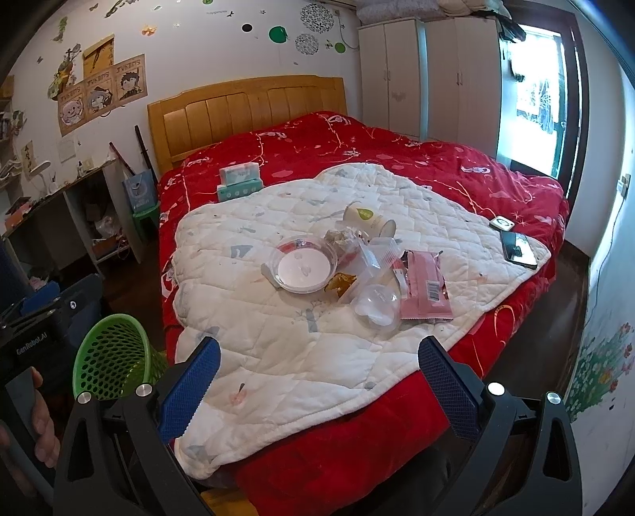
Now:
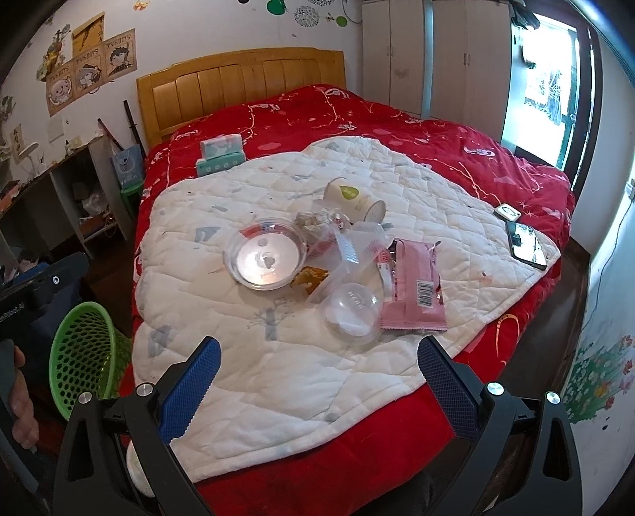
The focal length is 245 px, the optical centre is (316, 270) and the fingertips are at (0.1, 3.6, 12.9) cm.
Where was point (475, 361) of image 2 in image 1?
[478, 340]
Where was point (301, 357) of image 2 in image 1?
[340, 341]
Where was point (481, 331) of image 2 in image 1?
[481, 318]
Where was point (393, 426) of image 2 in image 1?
[419, 389]
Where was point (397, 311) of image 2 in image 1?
[412, 305]
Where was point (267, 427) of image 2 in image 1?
[320, 394]
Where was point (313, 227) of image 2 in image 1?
[341, 242]
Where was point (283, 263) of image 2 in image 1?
[317, 271]
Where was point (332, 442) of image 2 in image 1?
[373, 404]
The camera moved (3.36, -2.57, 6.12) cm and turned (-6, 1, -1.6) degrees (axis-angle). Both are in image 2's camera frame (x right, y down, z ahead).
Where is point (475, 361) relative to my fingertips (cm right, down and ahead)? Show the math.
In image 1: (478, 340)
Lens distortion: noticeable, but triangulation still works here
Without the rotation = (478, 340) rotated by (6, -1, 1.6) degrees = (466, 317)
Parallax in y = 317 - 361 = -44 px
Pixels from centre = 317 - 270 = 47 px
Depth = (focal length × move down - pixels from centre × move ahead) / parallax = (245 × (-2.57) - 47 × 6.12) / (-44) = (-629.65 - 287.64) / (-44) = -917.29 / (-44) = 20.8 cm
Right of the camera ≈ 17.0 cm
Down from the camera ≈ 9.7 cm
From the fingertips = (right, down, depth) - fingertips = (17.0, 9.7, 20.8) - (0.1, 3.6, 12.9) = (16.9, 6.1, 7.9) cm
Between the fingers? no
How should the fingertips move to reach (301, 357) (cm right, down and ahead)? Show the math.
In image 1: (340, 341)
Lens distortion: small
Without the rotation = (340, 341) rotated by (6, -1, 1.6) degrees = (334, 314)
Parallax in y = 314 - 357 = -43 px
Pixels from centre = 314 - 270 = 44 px
Depth = (focal length × move down - pixels from centre × move ahead) / parallax = (245 × (-2.57) - 44 × 6.12) / (-43) = (-629.65 - 269.28) / (-43) = -898.93 / (-43) = 20.9 cm
Right of the camera ≈ -1.4 cm
Down from the camera ≈ 7.7 cm
From the fingertips = (right, down, depth) - fingertips = (-1.4, 7.7, 20.9) - (0.1, 3.6, 12.9) = (-1.5, 4.1, 8.0) cm
Between the fingers? no
